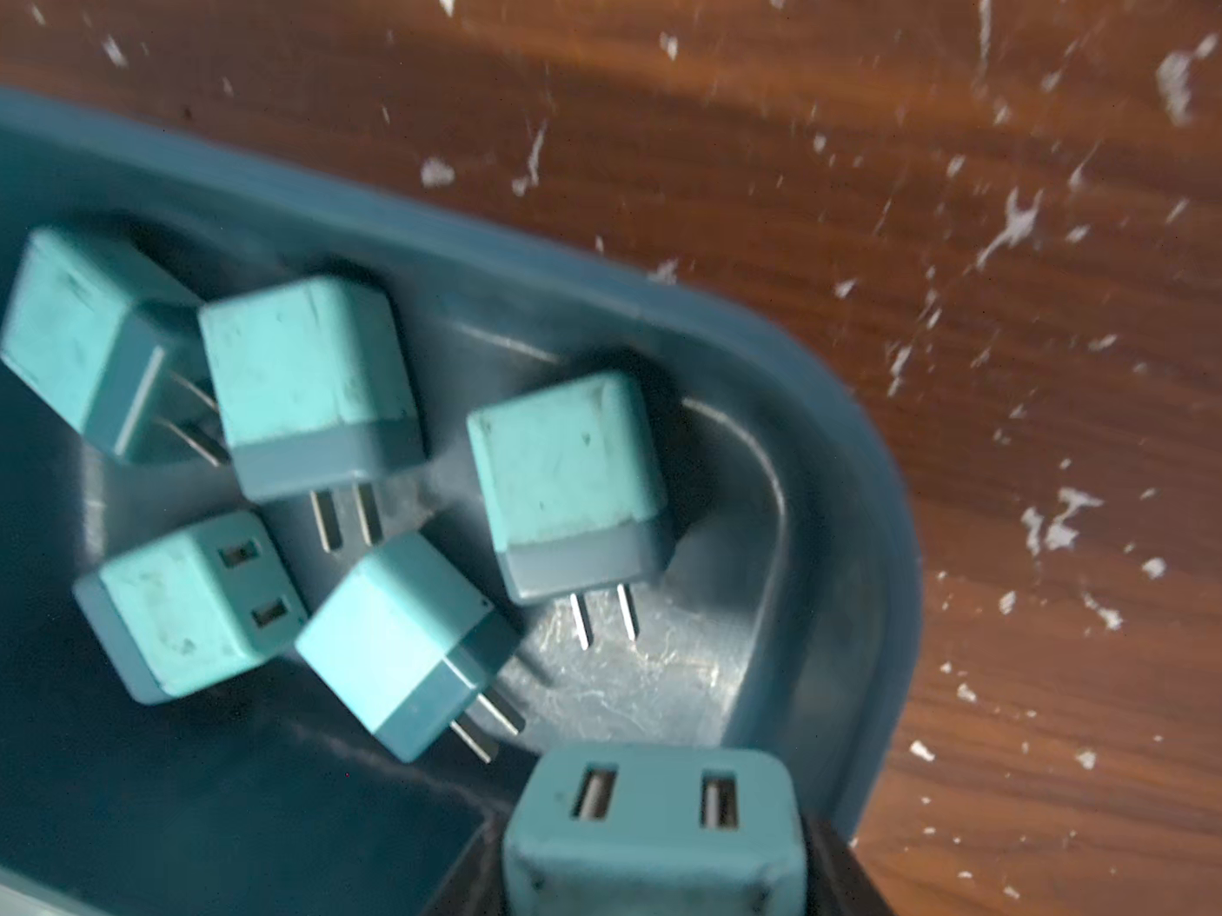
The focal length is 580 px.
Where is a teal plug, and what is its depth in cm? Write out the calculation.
Pixel: (651, 838)
Opposite edges: (506, 893), (805, 893)
Apparent size = 805 - 506 = 299 px
True size: about 3.8 cm
Depth = focal length * true size / apparent size = 580 * 3.8 / 299 = 7.4 cm
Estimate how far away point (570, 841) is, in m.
0.076
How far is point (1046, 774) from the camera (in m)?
0.162
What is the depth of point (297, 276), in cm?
15.9
